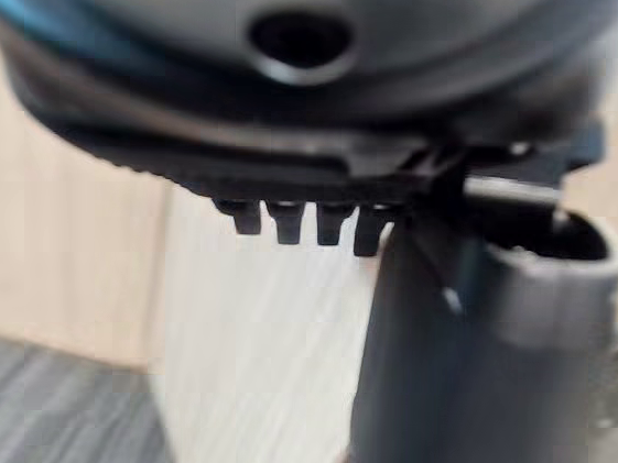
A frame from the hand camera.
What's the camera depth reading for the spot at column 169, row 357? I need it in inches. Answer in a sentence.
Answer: Measured from the camera, the spot at column 169, row 357 is 25 inches away.
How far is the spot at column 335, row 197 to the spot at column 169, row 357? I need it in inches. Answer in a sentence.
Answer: Measured in 3D, the distance from the spot at column 335, row 197 to the spot at column 169, row 357 is 27 inches.
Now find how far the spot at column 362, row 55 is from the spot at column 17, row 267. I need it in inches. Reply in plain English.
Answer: Straight-line distance, the spot at column 17, row 267 to the spot at column 362, row 55: 32 inches.
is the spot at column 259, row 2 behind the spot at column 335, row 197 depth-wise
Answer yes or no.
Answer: No
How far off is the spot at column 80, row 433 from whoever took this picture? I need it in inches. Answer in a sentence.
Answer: As far as I can tell, the spot at column 80, row 433 is 23 inches from the camera.
